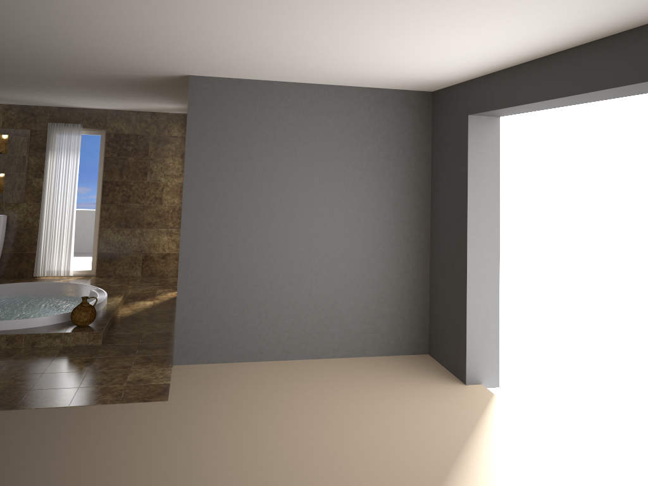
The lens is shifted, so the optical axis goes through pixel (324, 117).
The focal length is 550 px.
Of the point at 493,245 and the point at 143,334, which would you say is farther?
the point at 143,334

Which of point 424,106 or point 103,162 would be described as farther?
point 103,162

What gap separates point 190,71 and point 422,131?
2.26 m

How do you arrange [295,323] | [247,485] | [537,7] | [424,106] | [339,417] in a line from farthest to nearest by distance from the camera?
[424,106] → [295,323] → [339,417] → [247,485] → [537,7]

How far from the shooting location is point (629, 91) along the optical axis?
10.2 feet

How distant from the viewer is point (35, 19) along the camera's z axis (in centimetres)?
314

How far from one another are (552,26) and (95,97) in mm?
5674

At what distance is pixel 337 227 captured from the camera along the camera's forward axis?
16.6 feet

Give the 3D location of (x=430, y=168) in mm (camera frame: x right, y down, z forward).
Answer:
(1038, 500, 5322)

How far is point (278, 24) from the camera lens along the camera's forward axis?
3073 millimetres

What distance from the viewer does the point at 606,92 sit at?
3.18 m

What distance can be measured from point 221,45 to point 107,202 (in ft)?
18.1

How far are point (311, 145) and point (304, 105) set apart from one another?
38cm

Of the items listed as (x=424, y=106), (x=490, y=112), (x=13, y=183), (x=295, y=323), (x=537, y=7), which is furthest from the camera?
(x=13, y=183)

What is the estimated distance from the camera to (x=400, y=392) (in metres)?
4.24

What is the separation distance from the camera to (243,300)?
4824 mm

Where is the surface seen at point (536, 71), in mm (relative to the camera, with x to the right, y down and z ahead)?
(1447, -313, 3716)

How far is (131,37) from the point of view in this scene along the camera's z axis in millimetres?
3486

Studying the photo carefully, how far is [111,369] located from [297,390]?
5.19ft

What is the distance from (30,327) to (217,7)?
4.13m

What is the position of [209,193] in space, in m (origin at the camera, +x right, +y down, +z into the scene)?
(-1.02, 0.68, 4.84)

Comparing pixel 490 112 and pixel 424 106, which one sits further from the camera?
pixel 424 106

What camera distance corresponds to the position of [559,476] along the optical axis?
10.2 ft
